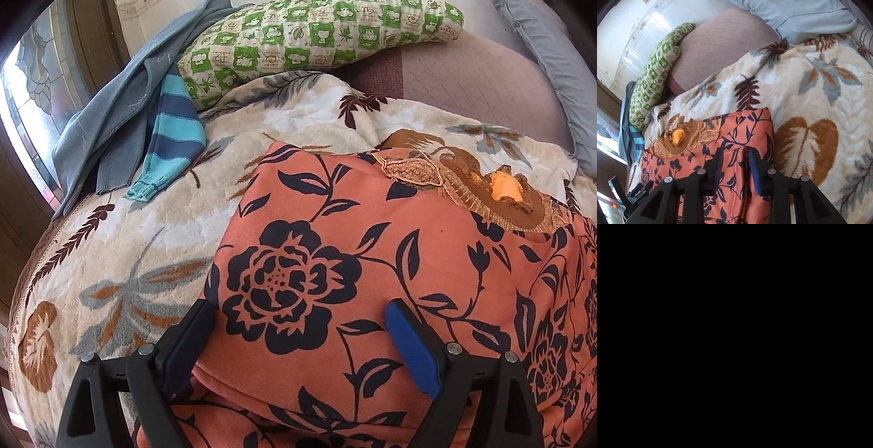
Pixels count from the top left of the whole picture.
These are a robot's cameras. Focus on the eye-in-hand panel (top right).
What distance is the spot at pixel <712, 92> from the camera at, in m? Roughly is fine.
That's 0.32 meters.

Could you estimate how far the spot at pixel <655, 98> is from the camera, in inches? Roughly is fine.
About 17 inches from the camera.

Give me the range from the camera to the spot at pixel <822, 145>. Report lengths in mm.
115 millimeters or so.

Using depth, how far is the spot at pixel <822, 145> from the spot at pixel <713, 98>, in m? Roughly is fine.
Somewhere around 0.26 meters.

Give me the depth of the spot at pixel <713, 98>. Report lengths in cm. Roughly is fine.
That's 29 centimeters.

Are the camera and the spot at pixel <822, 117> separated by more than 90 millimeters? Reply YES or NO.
YES

